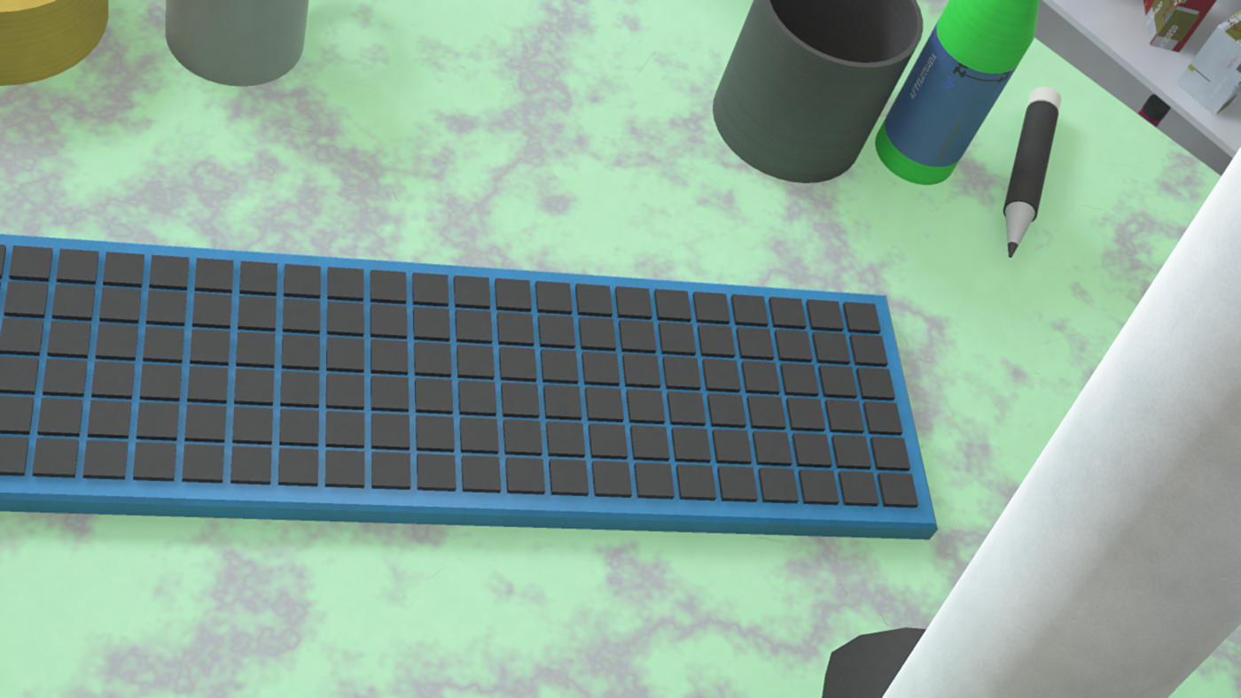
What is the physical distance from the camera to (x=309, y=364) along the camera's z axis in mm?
704

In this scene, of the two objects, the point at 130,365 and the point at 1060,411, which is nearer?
the point at 130,365

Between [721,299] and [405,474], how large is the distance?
0.182 metres

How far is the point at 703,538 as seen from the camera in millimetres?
722

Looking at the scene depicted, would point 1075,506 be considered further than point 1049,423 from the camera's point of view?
No

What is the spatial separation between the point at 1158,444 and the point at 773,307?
43.3cm

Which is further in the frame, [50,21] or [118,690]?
[50,21]

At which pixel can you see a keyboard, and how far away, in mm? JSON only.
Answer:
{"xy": [446, 396], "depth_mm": 711}

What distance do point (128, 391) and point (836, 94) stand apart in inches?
14.22

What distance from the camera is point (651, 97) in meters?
0.866

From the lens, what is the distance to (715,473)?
2.380ft

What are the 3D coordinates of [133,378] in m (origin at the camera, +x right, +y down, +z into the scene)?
(-0.202, 0.012, 0.680)

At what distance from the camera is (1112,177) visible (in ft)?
3.003

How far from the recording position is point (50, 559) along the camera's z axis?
646mm

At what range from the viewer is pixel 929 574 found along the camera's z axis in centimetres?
73.9

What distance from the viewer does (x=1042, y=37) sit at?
2.334 metres

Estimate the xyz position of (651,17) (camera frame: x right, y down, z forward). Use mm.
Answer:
(17, -182, 901)

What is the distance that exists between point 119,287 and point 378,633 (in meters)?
0.190
